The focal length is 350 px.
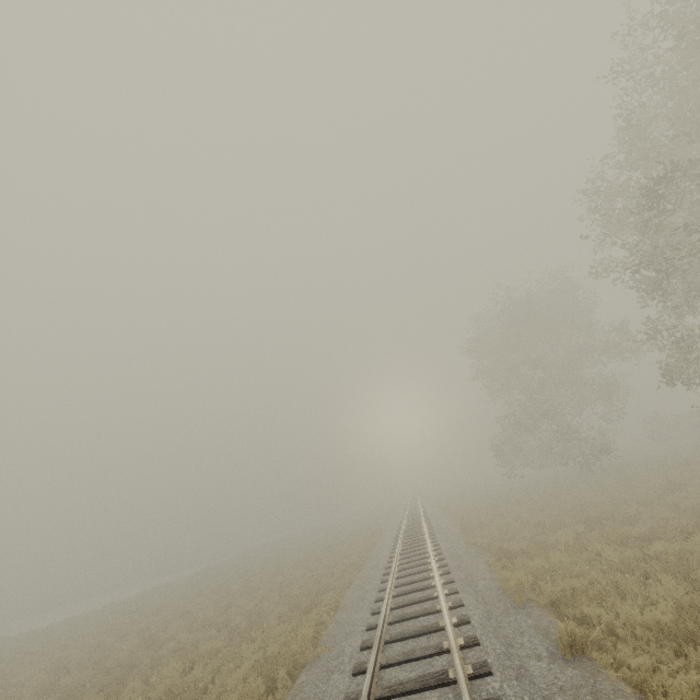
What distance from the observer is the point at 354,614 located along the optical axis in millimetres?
10688

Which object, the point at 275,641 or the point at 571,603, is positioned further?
the point at 275,641

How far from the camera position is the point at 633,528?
1198 cm

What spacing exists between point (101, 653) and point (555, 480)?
31.6 m

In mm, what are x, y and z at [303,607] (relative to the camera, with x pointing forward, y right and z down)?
(13273, -1763, 9768)

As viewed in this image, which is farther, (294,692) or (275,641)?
(275,641)

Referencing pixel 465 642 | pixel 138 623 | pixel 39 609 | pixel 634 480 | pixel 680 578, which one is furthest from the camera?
pixel 39 609

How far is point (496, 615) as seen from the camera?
795 centimetres

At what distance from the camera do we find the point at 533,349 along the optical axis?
2964cm

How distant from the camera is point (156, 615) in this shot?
20422 mm

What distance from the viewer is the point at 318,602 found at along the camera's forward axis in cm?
1323

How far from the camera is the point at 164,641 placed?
1487 cm

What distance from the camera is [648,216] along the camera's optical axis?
1197cm

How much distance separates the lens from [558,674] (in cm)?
536

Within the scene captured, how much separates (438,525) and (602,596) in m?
17.0

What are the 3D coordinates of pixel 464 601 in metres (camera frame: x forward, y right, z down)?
(8.87, 2.90, 6.36)

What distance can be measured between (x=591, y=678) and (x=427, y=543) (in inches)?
521

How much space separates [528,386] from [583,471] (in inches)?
368

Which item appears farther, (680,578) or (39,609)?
(39,609)

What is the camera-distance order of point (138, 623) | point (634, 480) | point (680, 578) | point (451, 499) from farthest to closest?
point (451, 499)
point (634, 480)
point (138, 623)
point (680, 578)
